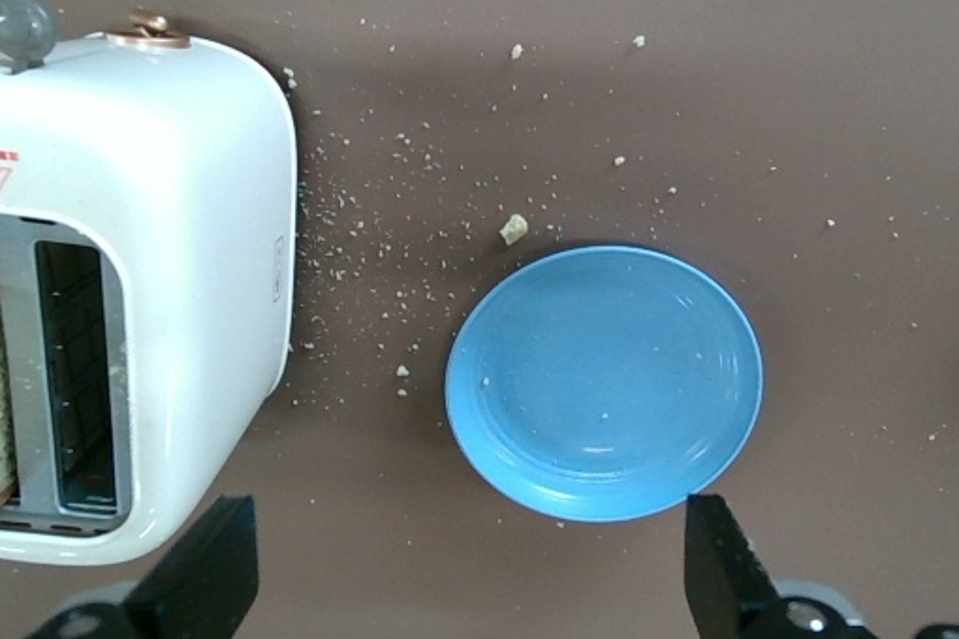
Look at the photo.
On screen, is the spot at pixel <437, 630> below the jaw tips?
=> Yes.
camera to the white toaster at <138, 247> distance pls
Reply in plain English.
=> Somewhere near 27.8 centimetres.
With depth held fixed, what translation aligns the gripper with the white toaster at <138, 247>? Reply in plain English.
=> Approximately 13.6 centimetres to the left and 4.8 centimetres up.
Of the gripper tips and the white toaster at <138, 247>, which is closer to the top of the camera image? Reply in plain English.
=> The white toaster at <138, 247> is nearer the top of the camera image than the gripper tips.
